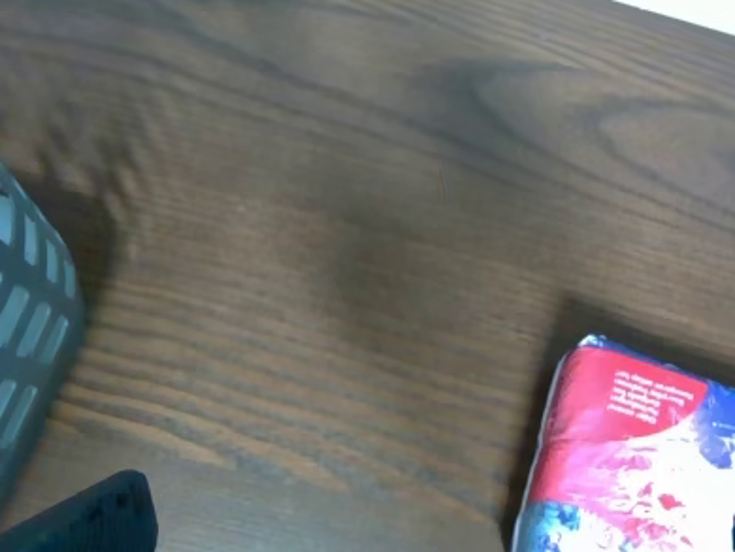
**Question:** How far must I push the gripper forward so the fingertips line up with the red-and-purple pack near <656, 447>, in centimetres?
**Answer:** 15.0

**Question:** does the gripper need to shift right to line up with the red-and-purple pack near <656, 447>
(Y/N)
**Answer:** Y

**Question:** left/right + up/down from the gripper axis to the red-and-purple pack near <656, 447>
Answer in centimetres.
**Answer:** 9.8 to the right, 11.5 down

